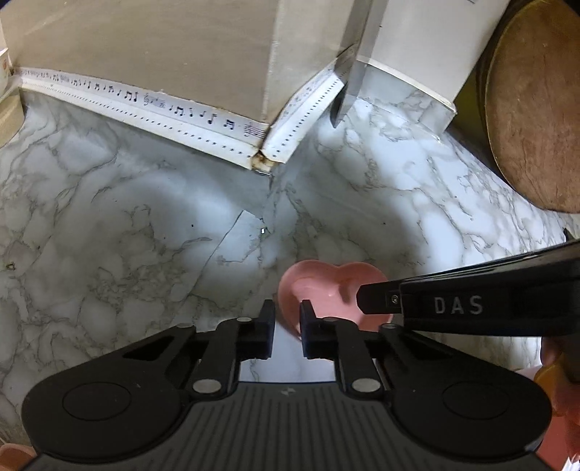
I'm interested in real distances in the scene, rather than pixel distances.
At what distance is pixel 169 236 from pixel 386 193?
0.20 m

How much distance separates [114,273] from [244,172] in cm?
11.9

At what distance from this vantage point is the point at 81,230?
0.584 ft

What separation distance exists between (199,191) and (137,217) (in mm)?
56

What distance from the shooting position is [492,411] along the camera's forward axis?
0.04 metres

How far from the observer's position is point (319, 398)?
57 mm

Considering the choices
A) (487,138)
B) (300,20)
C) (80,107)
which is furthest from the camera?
(487,138)

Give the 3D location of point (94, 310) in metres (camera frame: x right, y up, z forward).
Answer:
(-0.137, -0.048, 0.153)

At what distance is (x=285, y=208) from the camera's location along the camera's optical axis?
219mm

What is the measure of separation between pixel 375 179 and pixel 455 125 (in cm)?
25.9

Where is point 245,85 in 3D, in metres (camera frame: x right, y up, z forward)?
(-0.023, 0.088, 0.134)

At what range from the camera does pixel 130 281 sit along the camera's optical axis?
16.9 centimetres

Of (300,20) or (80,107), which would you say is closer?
(300,20)

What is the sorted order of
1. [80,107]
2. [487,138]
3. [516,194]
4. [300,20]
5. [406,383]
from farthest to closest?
[516,194] → [487,138] → [80,107] → [300,20] → [406,383]

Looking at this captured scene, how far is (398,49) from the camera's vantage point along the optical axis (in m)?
0.26

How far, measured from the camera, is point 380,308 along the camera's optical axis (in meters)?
0.15

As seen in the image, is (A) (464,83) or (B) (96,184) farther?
(A) (464,83)

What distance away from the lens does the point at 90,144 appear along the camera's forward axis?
219mm

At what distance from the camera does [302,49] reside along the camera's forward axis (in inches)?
5.49

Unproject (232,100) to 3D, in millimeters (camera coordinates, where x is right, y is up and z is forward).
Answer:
(-33, 85, 147)

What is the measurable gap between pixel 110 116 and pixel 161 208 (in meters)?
0.09

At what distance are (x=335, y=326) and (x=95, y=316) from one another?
0.16 meters

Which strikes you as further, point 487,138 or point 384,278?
point 487,138
